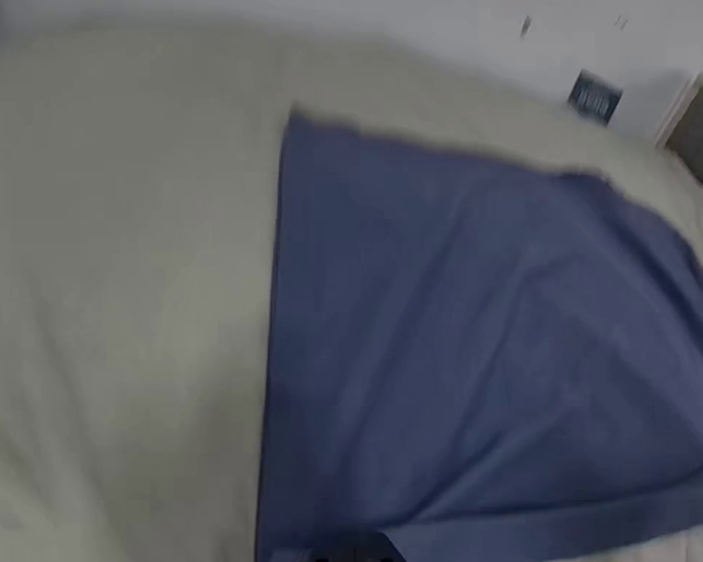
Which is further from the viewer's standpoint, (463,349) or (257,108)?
(257,108)

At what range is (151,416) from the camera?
0.647ft

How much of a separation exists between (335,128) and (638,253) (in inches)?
15.97

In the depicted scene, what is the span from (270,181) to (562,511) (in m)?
0.35

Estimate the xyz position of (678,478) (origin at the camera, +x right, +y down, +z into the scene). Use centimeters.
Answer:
(27.2, 14.8, 24.4)

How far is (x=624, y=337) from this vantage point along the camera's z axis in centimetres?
34.1

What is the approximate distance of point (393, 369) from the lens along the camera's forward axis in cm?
25.2

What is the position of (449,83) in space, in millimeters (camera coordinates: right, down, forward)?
(190, -405, 774)

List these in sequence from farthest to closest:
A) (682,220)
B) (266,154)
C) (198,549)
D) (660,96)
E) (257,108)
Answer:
1. (660,96)
2. (682,220)
3. (257,108)
4. (266,154)
5. (198,549)

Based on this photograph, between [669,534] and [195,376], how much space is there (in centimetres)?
35.6

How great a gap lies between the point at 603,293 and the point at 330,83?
0.48 meters

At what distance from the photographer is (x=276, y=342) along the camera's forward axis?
24.8cm

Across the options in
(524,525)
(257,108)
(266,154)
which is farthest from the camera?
(257,108)

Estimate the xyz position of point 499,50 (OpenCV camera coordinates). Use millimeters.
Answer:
(406, -676, 1040)

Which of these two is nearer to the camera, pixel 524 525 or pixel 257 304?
pixel 524 525

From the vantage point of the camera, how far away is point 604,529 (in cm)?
20.4

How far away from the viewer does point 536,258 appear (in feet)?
1.25

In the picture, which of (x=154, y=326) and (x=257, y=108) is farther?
(x=257, y=108)

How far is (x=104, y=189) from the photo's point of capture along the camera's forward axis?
0.32 m

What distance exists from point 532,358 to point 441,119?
0.42m

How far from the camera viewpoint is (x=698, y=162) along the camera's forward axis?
0.92 meters

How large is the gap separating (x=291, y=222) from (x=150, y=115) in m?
0.26

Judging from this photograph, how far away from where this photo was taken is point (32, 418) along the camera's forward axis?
176 millimetres
